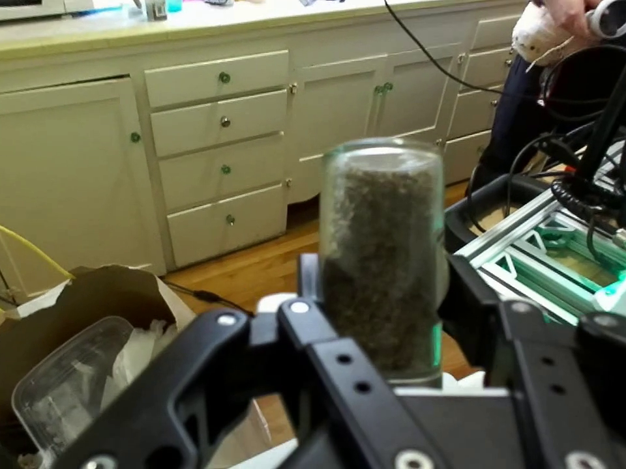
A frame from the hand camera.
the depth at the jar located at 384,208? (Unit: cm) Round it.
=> 15
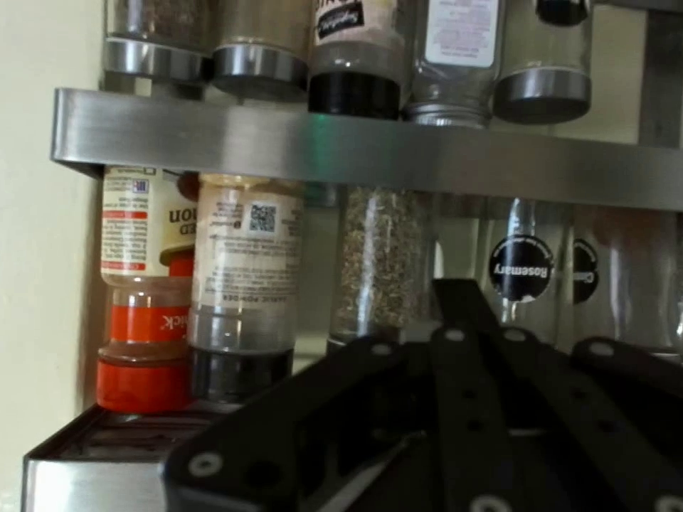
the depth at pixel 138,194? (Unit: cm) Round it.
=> 22
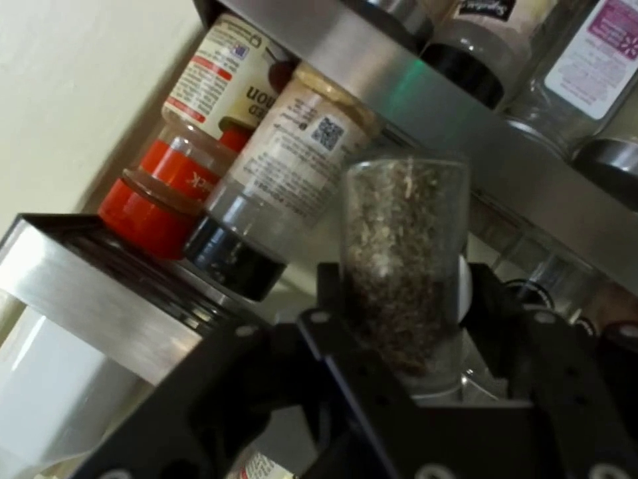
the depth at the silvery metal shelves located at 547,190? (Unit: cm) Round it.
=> 18
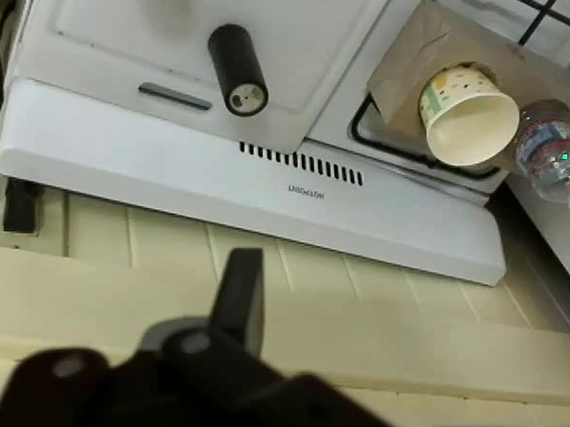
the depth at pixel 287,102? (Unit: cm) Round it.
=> 72
